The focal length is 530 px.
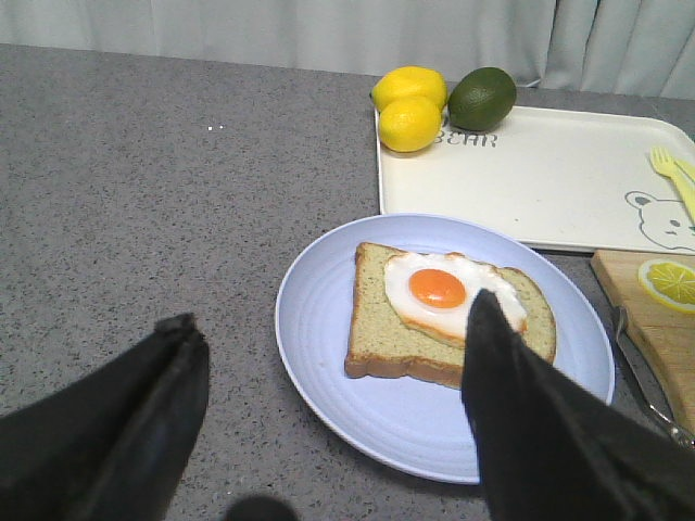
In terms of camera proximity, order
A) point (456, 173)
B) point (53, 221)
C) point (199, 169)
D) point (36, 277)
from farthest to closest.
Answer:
point (456, 173)
point (199, 169)
point (53, 221)
point (36, 277)

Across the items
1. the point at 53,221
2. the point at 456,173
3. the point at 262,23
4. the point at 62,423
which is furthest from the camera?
the point at 262,23

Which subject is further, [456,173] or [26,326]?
[456,173]

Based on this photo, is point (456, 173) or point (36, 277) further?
point (456, 173)

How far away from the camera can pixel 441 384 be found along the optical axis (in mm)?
357

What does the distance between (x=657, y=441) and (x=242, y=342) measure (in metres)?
0.32

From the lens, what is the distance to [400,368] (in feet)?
1.14

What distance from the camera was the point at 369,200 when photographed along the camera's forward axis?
20.15 inches

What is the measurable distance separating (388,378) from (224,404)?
10.7cm

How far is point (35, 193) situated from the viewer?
475mm

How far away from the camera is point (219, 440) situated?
0.32 meters

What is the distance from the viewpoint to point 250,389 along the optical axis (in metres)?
0.34

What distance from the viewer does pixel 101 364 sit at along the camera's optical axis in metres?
0.35

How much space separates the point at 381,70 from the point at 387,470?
56.4cm

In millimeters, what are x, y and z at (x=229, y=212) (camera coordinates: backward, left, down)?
(-479, 107, -22)

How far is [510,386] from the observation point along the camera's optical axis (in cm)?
9.4

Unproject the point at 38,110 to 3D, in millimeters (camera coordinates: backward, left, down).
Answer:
(-587, 338, -138)

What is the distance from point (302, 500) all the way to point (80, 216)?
30.5 cm

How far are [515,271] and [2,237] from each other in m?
0.41

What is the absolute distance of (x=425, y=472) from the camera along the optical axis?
287mm

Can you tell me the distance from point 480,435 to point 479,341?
18 mm

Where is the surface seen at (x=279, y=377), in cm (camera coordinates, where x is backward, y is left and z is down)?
(-35.3, 4.6, 9.3)

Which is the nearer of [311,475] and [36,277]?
[311,475]
